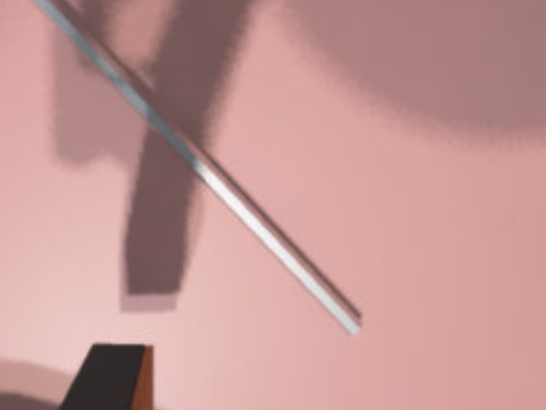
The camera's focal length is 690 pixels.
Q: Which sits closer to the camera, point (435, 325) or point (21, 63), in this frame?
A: Point (21, 63)
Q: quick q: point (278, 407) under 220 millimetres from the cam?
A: Yes
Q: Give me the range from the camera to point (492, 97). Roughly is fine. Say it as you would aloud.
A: One hundred seventeen millimetres
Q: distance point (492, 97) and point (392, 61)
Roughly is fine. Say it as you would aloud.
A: Eighteen millimetres
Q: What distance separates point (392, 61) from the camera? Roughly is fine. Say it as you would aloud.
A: One hundred thirteen millimetres
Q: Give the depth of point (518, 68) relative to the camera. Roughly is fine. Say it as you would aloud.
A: One hundred sixteen millimetres
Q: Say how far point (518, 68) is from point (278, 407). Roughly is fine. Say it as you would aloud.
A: Seventy-two millimetres
